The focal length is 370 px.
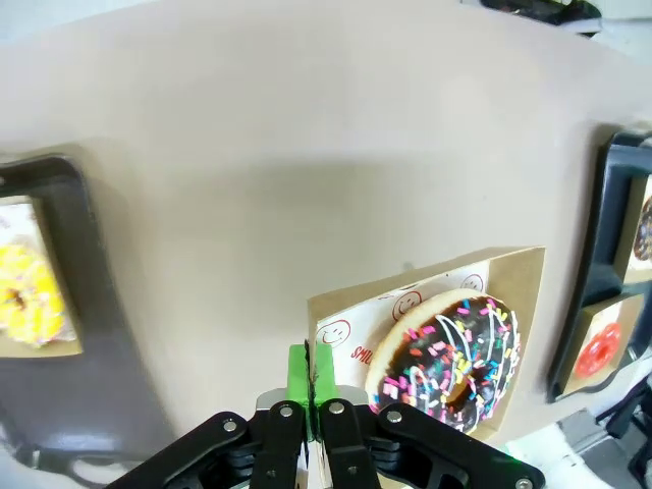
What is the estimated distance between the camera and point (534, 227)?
0.354 meters

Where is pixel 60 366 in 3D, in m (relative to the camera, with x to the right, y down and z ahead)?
(-0.265, 0.117, 0.301)

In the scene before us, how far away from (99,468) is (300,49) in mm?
528

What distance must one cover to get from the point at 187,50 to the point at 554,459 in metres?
0.945

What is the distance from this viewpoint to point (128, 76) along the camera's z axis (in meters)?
0.233

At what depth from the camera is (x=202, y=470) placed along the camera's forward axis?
77 mm

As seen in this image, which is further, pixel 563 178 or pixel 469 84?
pixel 563 178

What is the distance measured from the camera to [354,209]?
30.8 cm

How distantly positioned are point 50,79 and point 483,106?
37.2 cm

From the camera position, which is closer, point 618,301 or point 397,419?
point 397,419

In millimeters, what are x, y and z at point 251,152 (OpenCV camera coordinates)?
(-53, -77, 275)

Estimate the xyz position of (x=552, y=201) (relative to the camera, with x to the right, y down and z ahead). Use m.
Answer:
(0.254, -0.055, 0.345)

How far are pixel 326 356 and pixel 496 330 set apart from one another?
98mm

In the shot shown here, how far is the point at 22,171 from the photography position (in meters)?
0.224

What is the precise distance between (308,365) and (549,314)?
16.06 inches

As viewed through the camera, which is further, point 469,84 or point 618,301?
point 618,301

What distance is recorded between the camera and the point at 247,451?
0.285 ft

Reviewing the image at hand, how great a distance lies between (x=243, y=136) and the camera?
0.881 ft

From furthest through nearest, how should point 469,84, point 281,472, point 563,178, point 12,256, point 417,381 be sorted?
point 563,178, point 469,84, point 12,256, point 417,381, point 281,472

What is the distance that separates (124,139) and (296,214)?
0.152 metres

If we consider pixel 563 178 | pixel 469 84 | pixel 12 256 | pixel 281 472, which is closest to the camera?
pixel 281 472

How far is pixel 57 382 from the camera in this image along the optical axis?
1.008 ft

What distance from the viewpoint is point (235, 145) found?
0.886ft
